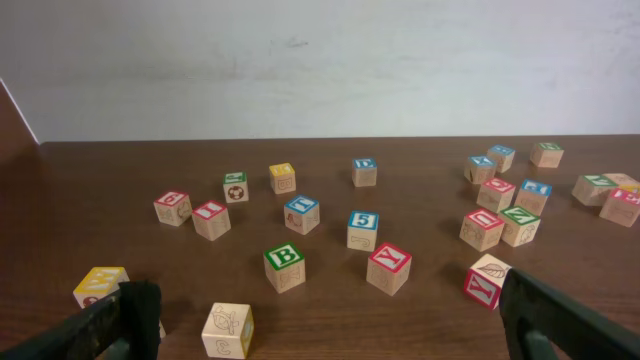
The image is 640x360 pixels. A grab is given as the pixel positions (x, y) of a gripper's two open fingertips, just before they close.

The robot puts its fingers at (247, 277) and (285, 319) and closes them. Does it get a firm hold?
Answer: No

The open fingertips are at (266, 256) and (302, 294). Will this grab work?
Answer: Yes

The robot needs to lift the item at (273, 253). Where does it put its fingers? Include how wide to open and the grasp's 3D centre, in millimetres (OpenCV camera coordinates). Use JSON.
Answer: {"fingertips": [[260, 285], [308, 262]], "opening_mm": 53, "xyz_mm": [-34, 91, 318]}

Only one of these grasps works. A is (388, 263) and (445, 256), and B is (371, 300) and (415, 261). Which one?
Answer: B

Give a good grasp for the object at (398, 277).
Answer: [[365, 262], [412, 289]]

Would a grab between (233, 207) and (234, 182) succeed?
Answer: Yes

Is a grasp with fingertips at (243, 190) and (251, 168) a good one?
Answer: No

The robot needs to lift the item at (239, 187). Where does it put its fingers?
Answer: [[218, 195], [256, 190]]

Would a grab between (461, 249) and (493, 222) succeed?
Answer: No

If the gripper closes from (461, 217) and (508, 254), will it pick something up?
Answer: Yes

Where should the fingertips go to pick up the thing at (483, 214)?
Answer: [[460, 220], [501, 252]]

